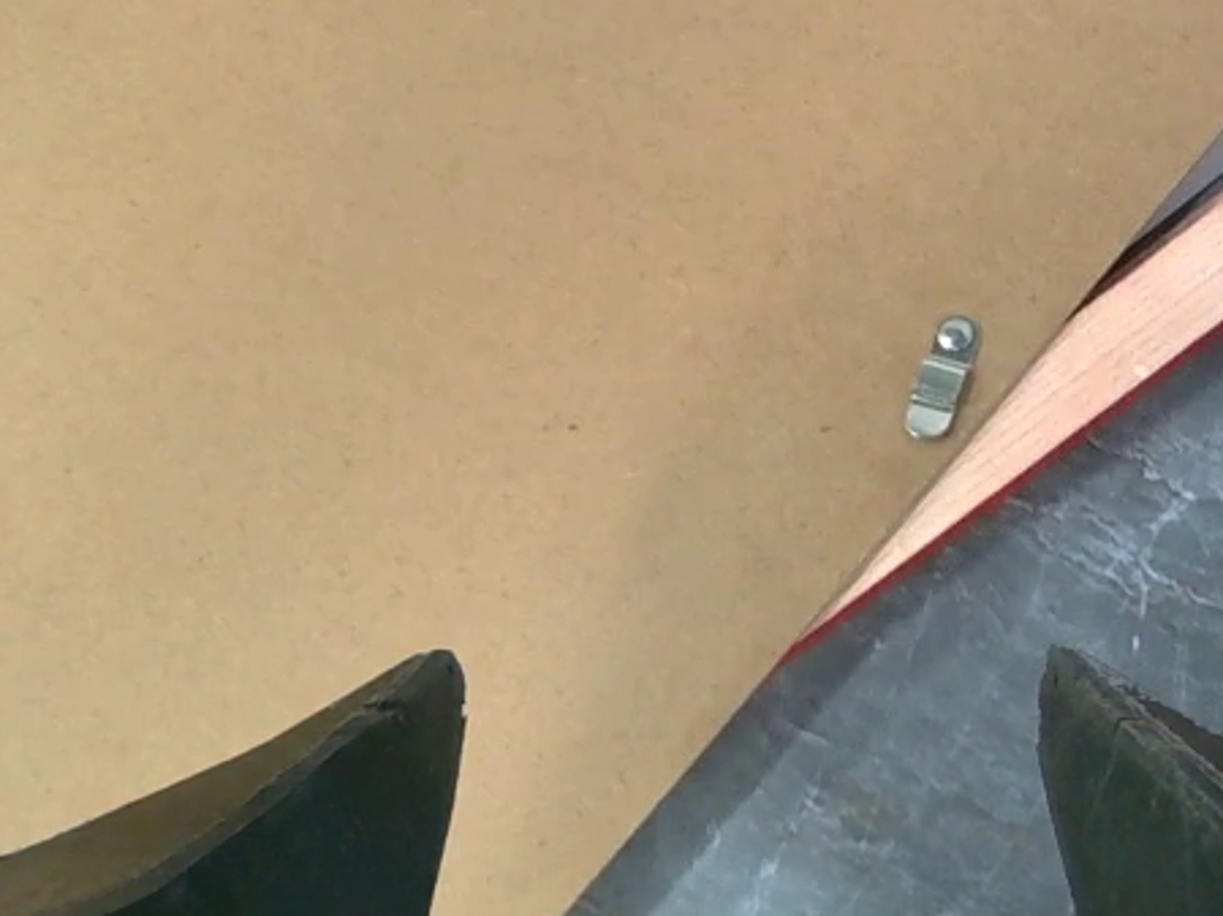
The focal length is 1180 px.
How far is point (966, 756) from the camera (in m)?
0.214
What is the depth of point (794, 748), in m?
0.220
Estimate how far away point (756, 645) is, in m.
0.209
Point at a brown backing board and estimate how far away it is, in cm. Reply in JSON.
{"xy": [292, 278], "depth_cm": 23.7}
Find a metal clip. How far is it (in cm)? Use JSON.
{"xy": [949, 360], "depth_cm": 20.7}
